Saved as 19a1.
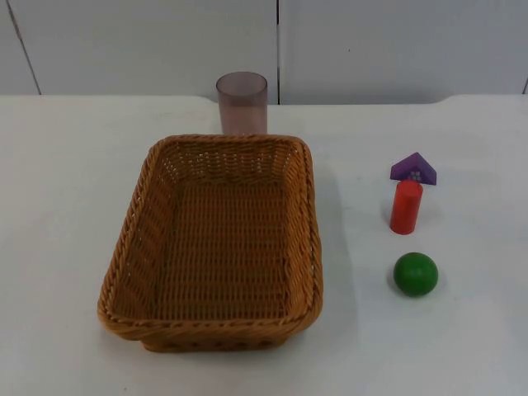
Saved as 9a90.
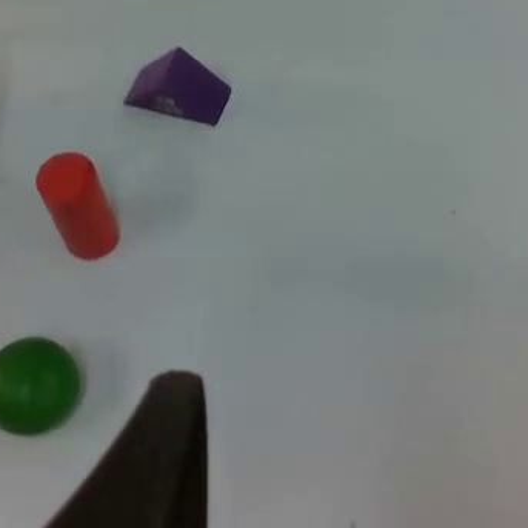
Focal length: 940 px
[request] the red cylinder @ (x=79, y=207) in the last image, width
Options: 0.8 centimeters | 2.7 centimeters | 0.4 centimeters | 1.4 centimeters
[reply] 2.7 centimeters
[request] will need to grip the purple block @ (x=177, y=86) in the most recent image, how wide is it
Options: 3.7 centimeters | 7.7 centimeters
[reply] 3.7 centimeters
